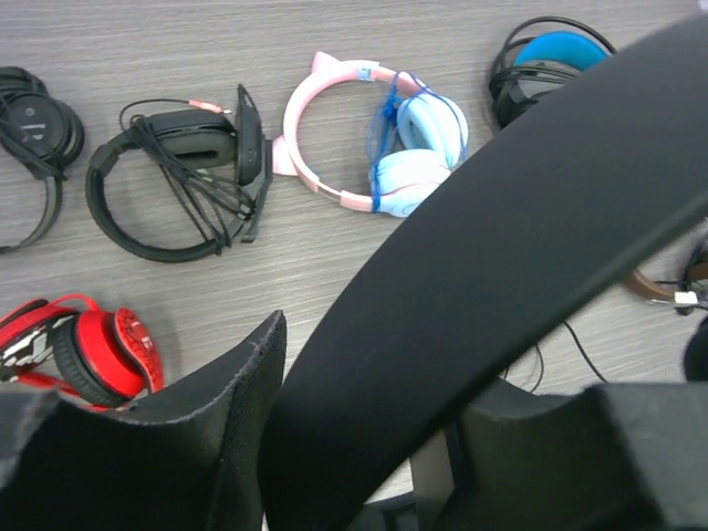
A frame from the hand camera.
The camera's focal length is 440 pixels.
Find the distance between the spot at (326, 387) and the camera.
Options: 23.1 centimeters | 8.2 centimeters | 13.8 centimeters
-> 8.2 centimeters
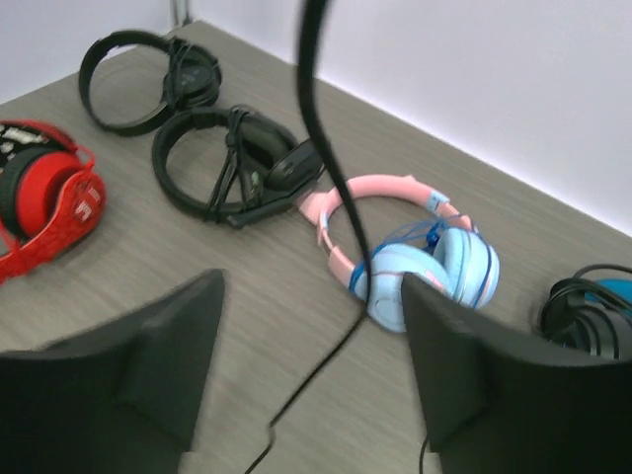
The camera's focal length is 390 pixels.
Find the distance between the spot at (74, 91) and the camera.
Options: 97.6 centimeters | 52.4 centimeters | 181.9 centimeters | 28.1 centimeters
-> 52.4 centimeters
